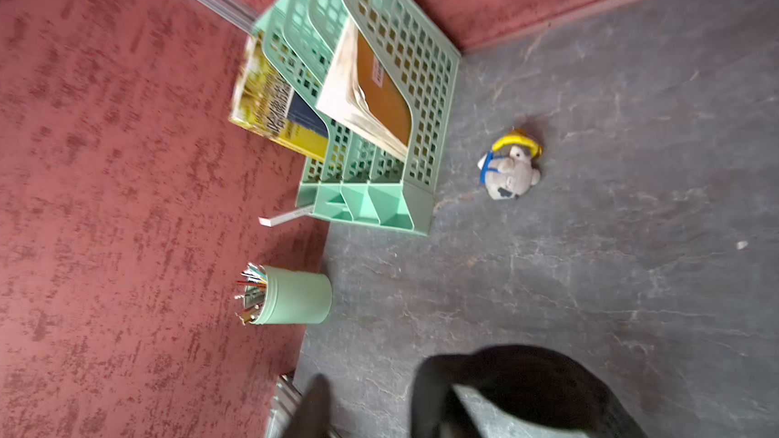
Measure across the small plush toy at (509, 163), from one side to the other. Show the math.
Actual size ≈ 7.4 cm
Edge pixels: (495, 143), (528, 188)
Apparent size = √((528 − 495)² + (188 − 143)²) = 56 px
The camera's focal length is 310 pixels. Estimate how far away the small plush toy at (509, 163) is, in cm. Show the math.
Distance from the camera = focal length × actual size / apparent size = 310 × 7.4 / 56 = 41.0 cm
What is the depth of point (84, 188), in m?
0.505
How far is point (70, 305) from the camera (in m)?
0.506
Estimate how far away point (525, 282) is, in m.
0.409
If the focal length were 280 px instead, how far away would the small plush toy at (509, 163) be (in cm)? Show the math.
Distance from the camera = focal length × actual size / apparent size = 280 × 7.4 / 56 = 37.0 cm
